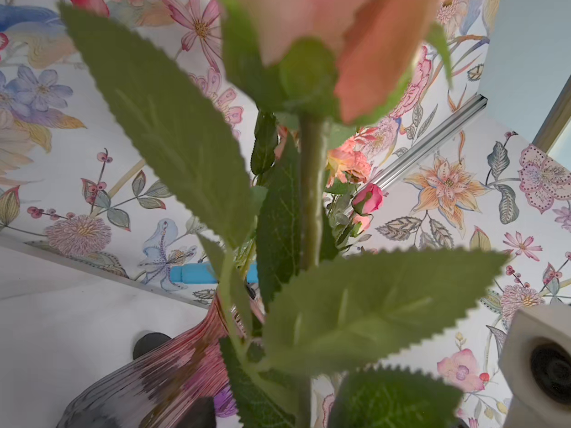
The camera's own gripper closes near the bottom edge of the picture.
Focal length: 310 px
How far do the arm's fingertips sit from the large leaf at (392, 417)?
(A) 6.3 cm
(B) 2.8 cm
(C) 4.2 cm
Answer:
C
